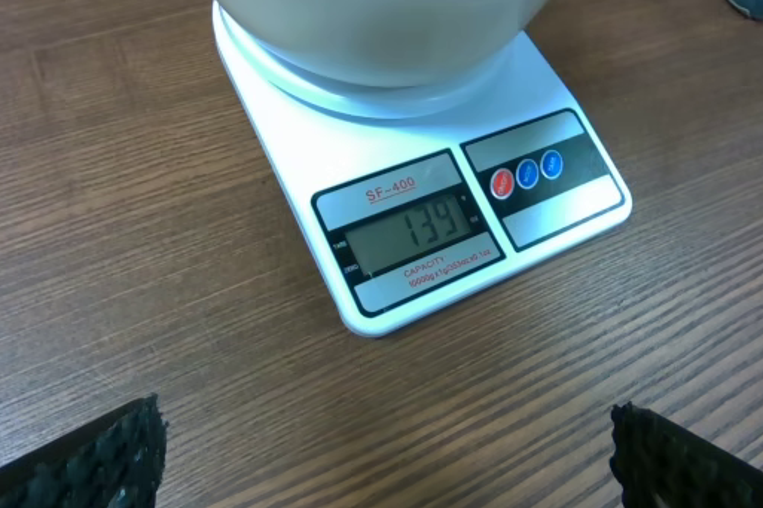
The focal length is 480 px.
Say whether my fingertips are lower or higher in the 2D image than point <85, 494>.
higher
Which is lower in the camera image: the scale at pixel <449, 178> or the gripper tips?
the gripper tips
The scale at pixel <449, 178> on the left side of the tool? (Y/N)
N
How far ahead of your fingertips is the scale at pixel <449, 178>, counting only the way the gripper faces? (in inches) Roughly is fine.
5 in
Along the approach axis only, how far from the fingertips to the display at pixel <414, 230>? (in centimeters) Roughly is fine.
11 cm
